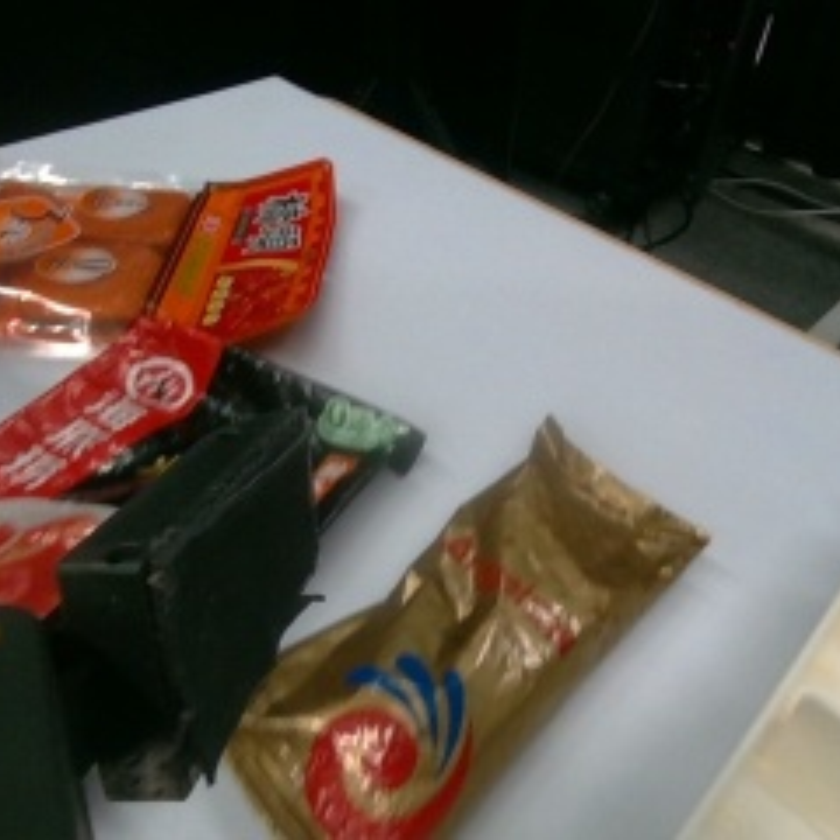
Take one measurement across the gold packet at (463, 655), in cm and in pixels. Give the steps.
Physical size ≈ 7.0 cm
Endpoints: (394, 591), (537, 725)
Apparent size = √((537 - 394)² + (725 - 591)²) = 196 px
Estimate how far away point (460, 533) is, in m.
0.295
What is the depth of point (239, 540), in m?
0.073
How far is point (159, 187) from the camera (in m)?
0.480
